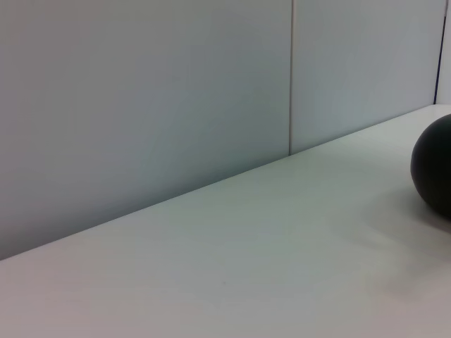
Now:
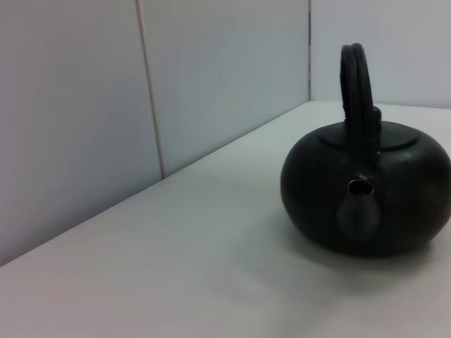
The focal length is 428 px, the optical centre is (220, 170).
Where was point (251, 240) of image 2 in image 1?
[377, 208]
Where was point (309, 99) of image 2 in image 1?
[435, 102]
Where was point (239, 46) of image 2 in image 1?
[374, 43]
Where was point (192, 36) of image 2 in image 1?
[332, 29]
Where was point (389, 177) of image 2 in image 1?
out of view
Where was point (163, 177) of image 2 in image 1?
[290, 154]
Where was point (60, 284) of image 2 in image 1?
[212, 218]
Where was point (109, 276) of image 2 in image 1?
[251, 218]
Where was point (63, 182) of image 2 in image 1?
[214, 143]
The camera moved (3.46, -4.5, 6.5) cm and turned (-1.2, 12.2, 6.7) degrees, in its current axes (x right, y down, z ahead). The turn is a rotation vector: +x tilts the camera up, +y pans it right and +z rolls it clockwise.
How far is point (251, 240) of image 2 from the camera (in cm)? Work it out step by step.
Same point in image 1: (377, 208)
Lens distortion: small
With the camera's turn undone = (377, 208) rotated by (1.2, -12.2, -6.7) degrees = (282, 185)
Disparity in y = 185 − 240 = -55 px
Pixels from centre = 185 − 170 = 15 px
Depth = (focal length × move down − pixels from centre × move ahead) ÷ disparity = (428 × (-4.5) − 15 × 6.5) ÷ (-55) = (-1926 − 97.5) ÷ (-55) = -2023.5 ÷ (-55) = 36.8 cm
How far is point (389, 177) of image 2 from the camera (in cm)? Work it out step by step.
Same point in image 1: out of view, so can't triangulate
Depth ≈ 29.1 cm
